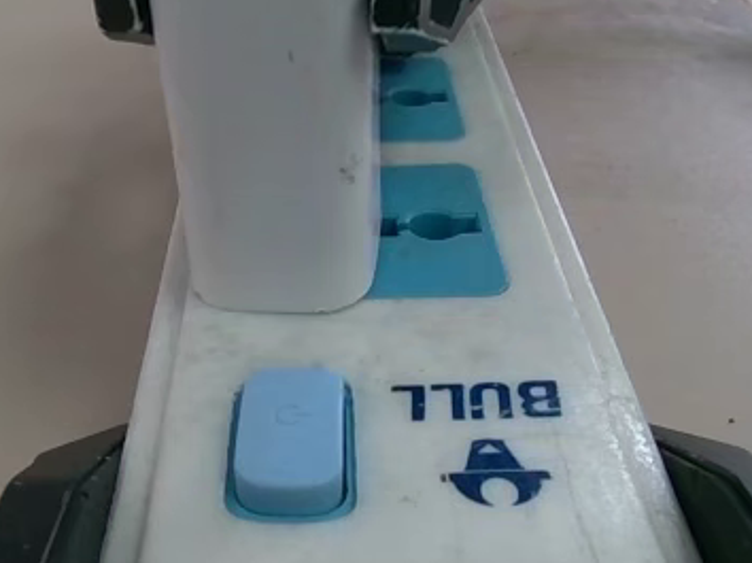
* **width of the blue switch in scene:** 1.2cm
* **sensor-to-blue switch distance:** 8.5cm
